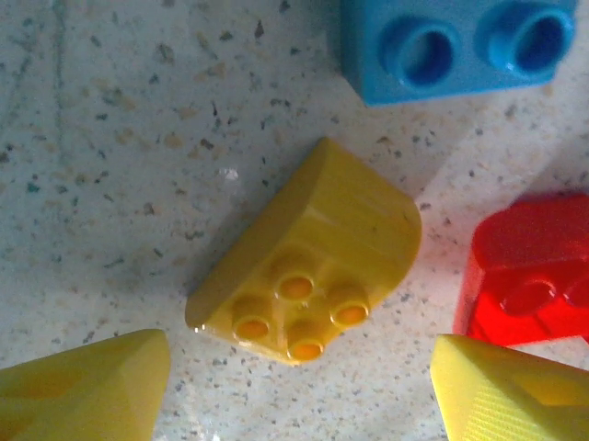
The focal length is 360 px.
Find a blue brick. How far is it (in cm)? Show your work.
Position in the image: (460, 46)
Opposite edges: (341, 53), (566, 53)
Span in the image = 566 - 341 = 225 px
Physical span ≈ 3.4 cm
Distance from the camera = focal length * physical span / span in the image = 360 * 3.4 / 225 = 5.4 cm
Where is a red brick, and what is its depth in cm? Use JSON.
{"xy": [534, 285], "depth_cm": 8.3}
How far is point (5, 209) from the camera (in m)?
0.084
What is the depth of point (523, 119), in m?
0.082
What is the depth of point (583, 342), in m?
0.139
